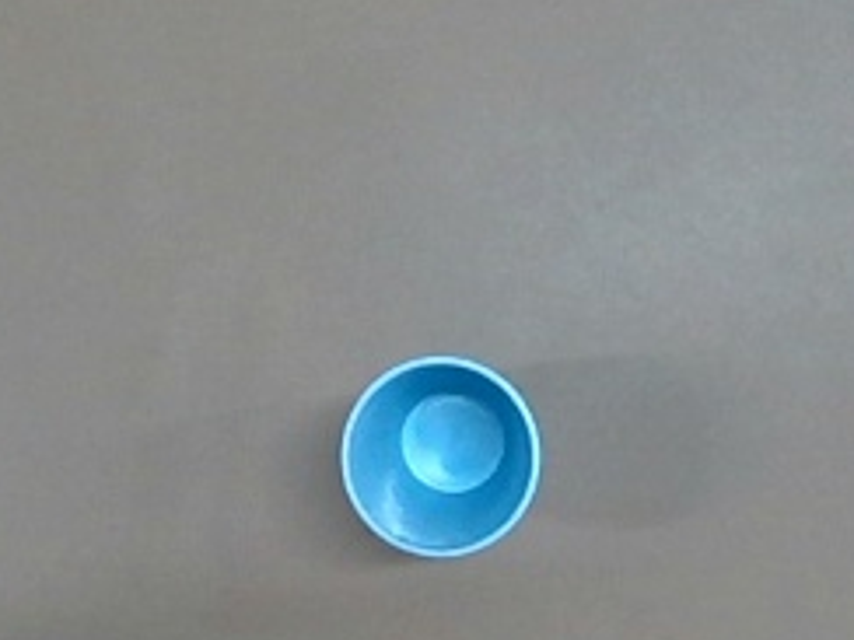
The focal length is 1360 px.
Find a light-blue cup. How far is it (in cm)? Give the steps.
Location: (435, 445)
Edge pixels: (442, 358), (442, 557)
Apparent size = 557 - 358 = 199 px
True size ≈ 8.8 cm
Depth = focal length * true size / apparent size = 1360 * 8.8 / 199 = 60.1 cm
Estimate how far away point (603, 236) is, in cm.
62.7
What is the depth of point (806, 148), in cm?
62.1
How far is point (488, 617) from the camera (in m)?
0.65
